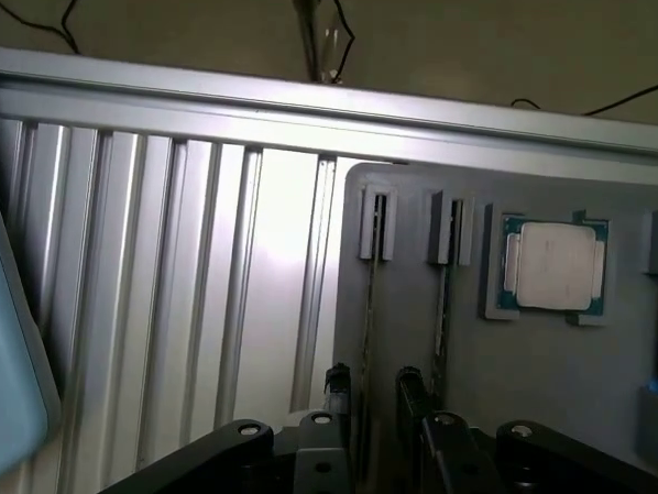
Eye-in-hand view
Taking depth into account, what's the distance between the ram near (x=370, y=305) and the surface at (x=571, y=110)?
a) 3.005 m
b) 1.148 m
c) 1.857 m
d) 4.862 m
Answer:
b)
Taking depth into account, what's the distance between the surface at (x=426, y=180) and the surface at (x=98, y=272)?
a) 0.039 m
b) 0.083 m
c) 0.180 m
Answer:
c)
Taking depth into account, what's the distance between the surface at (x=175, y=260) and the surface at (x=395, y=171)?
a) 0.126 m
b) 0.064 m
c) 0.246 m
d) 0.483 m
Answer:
a)
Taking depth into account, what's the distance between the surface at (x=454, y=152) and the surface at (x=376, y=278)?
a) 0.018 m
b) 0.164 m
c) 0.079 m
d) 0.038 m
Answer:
c)
